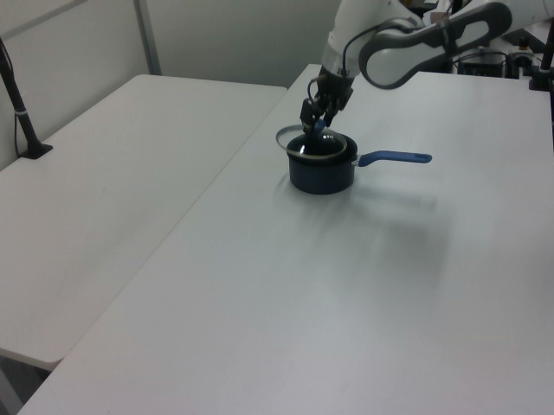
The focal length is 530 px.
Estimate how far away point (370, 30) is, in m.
1.00
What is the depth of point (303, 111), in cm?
115.0
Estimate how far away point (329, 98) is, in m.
1.15
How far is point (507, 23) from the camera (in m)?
0.85
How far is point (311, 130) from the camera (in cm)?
120.0
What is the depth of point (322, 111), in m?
1.16
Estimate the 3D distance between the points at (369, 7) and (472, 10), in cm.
18.9
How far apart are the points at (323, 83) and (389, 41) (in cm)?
22.0
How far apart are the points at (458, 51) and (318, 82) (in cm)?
31.8
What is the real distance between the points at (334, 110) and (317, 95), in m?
0.08
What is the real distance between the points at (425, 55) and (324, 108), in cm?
29.4
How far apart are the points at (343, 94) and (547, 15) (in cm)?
40.5
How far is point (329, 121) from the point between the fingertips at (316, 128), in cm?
3.5
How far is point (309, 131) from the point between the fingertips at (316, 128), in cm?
3.8
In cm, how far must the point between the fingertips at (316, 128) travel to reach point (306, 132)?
4.4
